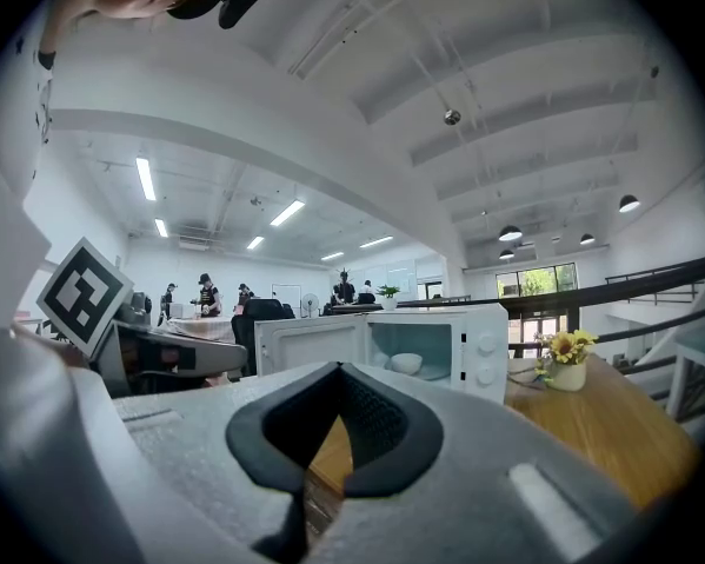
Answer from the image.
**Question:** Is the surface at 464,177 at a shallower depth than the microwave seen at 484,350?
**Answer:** Nope.

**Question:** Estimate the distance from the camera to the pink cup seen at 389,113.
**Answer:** I can't answer that: there isn't a pink cup in the photo.

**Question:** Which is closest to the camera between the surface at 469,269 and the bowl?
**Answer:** I'd say the bowl.

